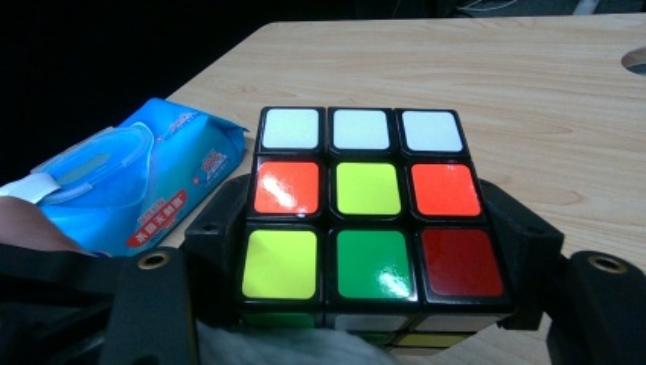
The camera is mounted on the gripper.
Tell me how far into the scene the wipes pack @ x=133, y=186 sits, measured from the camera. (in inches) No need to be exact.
10 inches
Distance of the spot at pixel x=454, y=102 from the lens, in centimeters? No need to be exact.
30 centimeters
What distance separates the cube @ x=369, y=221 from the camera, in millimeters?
83 millimeters
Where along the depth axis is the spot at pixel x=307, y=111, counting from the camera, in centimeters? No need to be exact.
11 centimeters
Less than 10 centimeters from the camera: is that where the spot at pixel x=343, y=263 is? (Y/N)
Y
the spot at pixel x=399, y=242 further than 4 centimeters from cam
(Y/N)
Y
